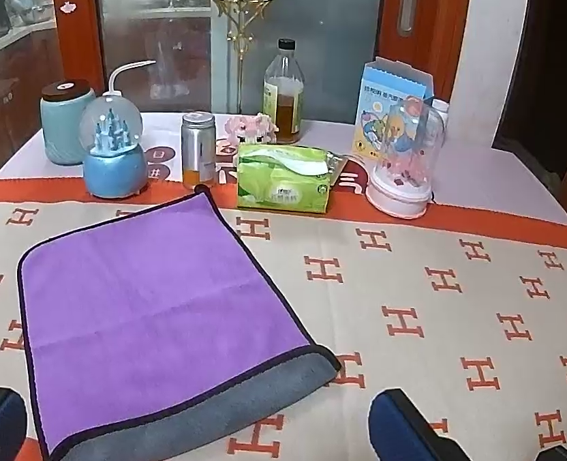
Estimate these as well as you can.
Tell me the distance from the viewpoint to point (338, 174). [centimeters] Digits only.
73
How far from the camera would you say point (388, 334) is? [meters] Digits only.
0.46
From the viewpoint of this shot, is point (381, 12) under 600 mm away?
no
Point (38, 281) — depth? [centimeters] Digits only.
45
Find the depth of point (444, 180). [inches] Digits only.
31
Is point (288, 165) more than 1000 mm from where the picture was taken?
no
